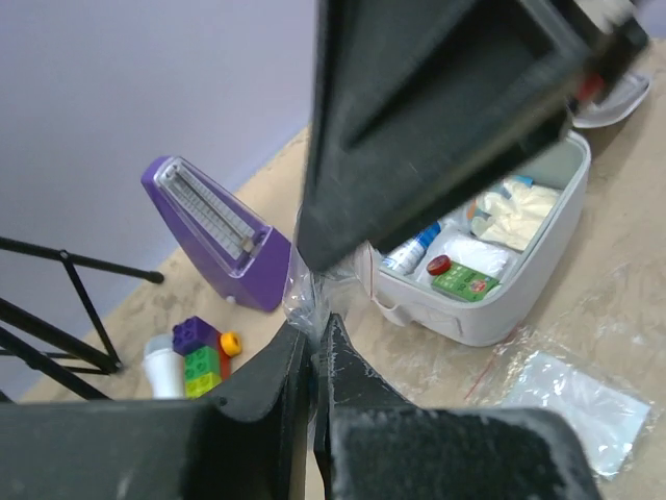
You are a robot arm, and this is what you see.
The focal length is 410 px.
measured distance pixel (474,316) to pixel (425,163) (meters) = 0.27
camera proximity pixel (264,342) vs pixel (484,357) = pixel (484,357)
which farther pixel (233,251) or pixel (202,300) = pixel (202,300)
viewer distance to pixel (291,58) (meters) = 0.70
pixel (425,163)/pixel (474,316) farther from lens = pixel (474,316)
